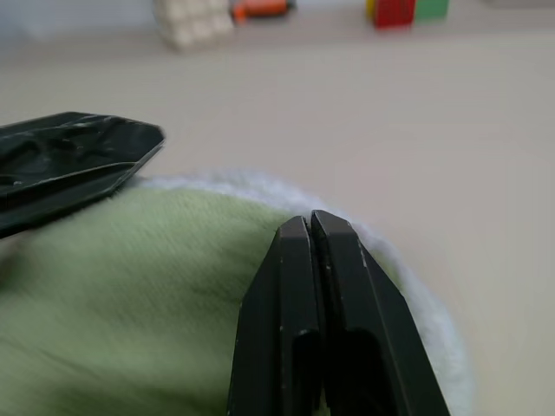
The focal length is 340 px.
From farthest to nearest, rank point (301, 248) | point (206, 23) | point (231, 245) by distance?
1. point (206, 23)
2. point (231, 245)
3. point (301, 248)

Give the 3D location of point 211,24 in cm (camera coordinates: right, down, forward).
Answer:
(-8.2, -24.0, 45.0)

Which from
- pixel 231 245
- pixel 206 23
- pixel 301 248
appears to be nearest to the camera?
pixel 301 248

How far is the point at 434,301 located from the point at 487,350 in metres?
0.025

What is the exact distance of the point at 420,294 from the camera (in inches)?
3.77

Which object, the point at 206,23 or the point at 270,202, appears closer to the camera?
the point at 270,202

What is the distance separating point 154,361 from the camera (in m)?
0.085

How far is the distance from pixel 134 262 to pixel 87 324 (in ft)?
0.066

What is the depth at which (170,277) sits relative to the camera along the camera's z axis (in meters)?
0.097

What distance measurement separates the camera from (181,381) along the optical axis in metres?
0.081

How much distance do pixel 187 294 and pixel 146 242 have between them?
0.023 metres

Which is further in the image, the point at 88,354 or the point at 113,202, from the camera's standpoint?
the point at 113,202

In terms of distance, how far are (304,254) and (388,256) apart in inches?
1.58

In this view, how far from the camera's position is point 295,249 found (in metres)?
0.075

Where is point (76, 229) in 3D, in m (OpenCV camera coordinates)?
(-0.063, 0.007, 0.110)

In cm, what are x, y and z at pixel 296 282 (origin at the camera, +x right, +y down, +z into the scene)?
(0.4, 1.4, 6.6)

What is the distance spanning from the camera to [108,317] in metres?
0.092

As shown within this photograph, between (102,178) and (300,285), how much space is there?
0.086 m

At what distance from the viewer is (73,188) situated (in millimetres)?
111

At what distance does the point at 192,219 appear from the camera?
10.8 centimetres

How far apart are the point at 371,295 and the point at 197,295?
49mm

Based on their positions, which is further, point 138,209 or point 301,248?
point 138,209

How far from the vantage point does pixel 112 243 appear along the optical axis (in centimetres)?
10.5
